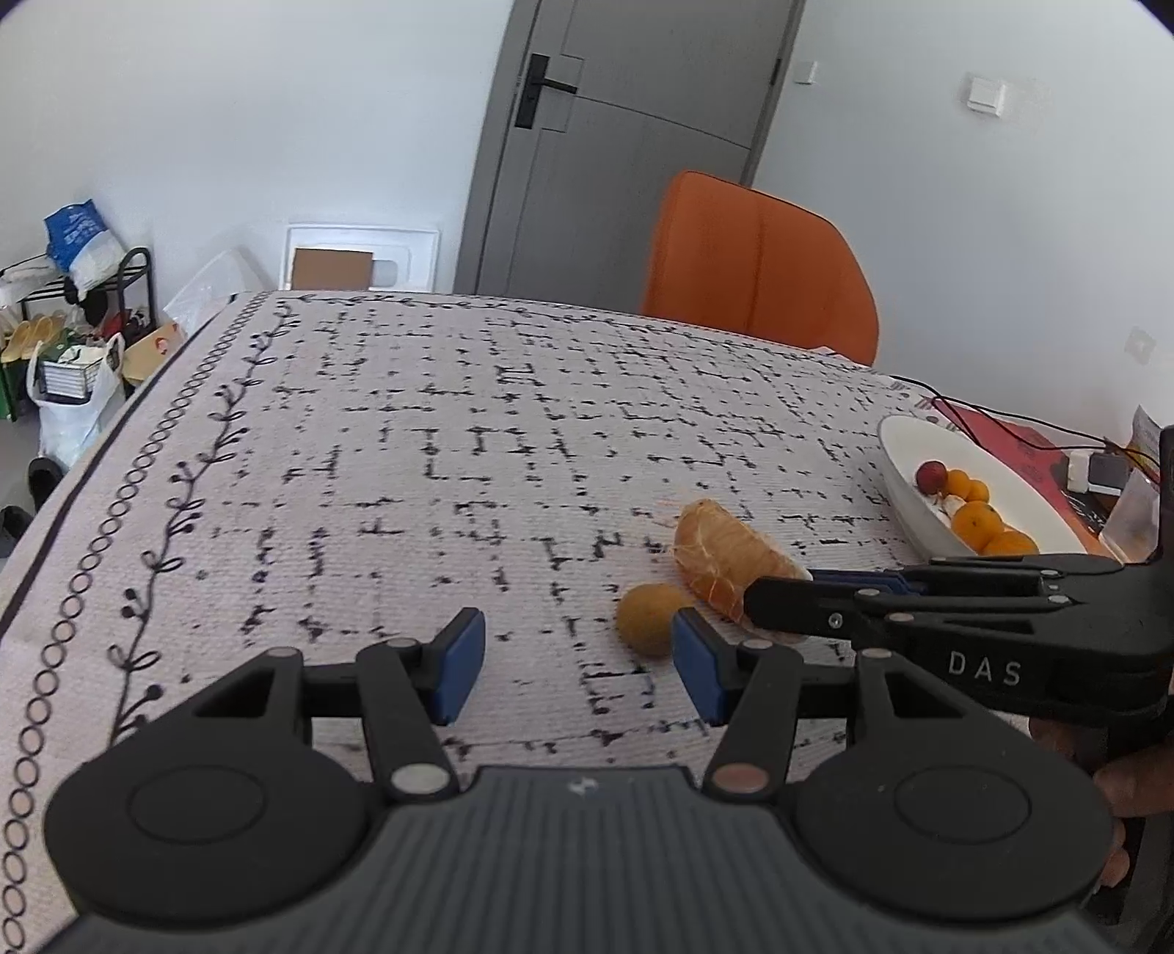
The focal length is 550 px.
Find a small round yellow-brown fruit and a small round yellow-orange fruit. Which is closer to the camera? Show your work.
Small round yellow-brown fruit: at (646, 610), depth ≈ 17.8 cm
Small round yellow-orange fruit: at (1012, 541), depth ≈ 24.3 cm
Compare the depths: 17.8 < 24.3
Closer: small round yellow-brown fruit
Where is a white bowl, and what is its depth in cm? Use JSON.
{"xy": [910, 442], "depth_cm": 34.5}
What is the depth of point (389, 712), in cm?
7.4
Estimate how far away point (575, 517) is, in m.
0.229
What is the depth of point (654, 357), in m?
0.400
